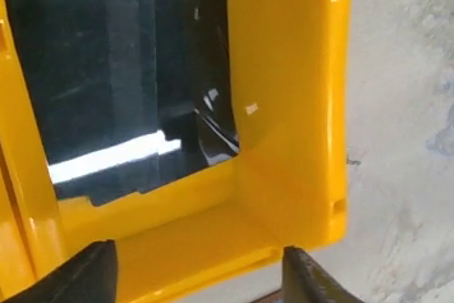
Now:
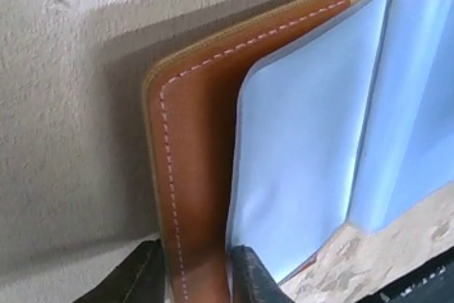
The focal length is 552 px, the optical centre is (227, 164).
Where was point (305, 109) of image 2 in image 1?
out of view
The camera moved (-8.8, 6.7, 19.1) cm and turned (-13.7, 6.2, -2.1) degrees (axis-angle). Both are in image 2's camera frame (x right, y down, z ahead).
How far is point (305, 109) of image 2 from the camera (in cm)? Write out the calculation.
In image 1: out of view, so can't triangulate
Estimated depth ≈ 13.9 cm
